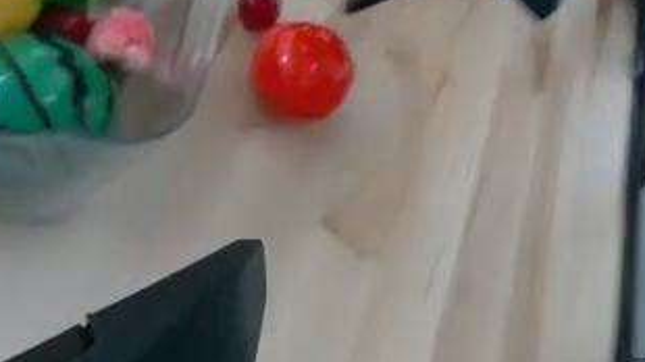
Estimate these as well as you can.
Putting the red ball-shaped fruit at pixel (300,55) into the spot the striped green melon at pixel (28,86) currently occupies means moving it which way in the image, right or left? Left
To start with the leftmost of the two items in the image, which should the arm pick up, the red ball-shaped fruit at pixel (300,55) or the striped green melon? The striped green melon
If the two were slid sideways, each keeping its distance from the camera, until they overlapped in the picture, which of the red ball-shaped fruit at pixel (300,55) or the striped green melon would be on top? The striped green melon
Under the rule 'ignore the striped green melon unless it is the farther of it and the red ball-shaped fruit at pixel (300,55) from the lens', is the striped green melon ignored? Yes
